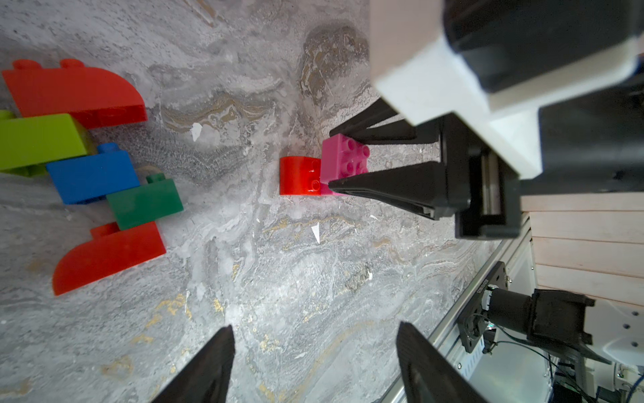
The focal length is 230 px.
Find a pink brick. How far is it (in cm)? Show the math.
Pixel: (345, 154)
Endpoints: (321, 158), (366, 160)
Span in pixels = sqrt((366 - 321)^2 + (160 - 158)^2) = 45 px
True span: about 3.5 cm
Depth = focal length * true span / span in pixels = 230 * 3.5 / 45 = 17.9 cm
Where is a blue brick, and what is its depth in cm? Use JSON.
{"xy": [90, 177], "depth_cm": 11.3}
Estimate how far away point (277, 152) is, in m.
0.201
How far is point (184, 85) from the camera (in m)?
0.162
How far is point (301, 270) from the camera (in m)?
0.215
